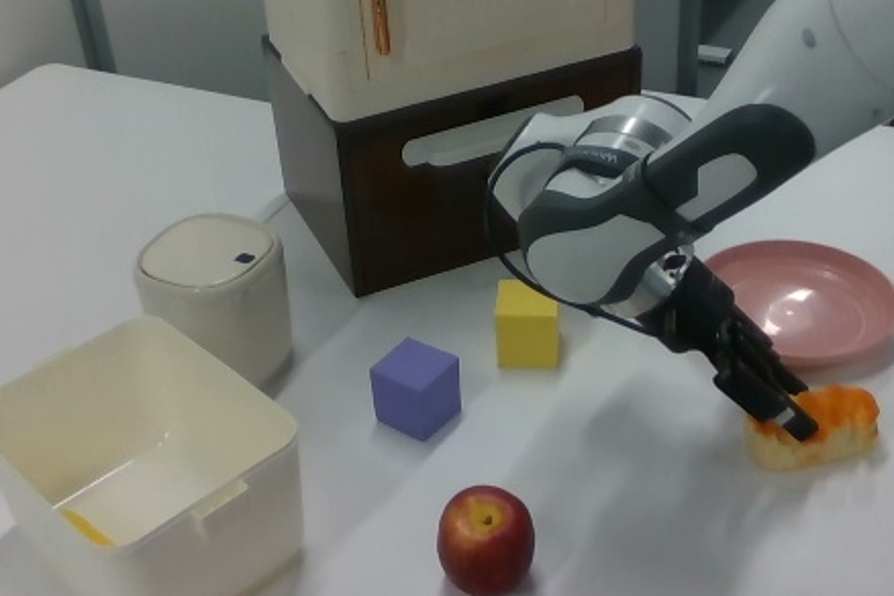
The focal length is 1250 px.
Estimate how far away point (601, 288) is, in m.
0.90
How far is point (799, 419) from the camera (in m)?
1.03
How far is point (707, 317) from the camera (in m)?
1.03
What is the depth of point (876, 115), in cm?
75.6
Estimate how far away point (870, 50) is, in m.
0.72
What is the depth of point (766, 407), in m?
1.02
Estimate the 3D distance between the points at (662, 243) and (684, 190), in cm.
5.3
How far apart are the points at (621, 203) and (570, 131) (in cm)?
14.4
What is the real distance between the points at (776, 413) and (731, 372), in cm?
5.3
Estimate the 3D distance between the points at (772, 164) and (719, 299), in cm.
28.1
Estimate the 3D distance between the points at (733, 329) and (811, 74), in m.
0.37
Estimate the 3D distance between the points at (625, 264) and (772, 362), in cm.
30.3
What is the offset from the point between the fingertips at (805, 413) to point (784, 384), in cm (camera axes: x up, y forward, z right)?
2.1, 3.0, -0.8
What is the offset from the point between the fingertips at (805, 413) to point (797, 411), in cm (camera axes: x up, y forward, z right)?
0.8, -4.2, -2.1
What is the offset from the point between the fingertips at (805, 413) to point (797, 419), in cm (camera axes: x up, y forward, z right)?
0.2, -4.7, -2.2
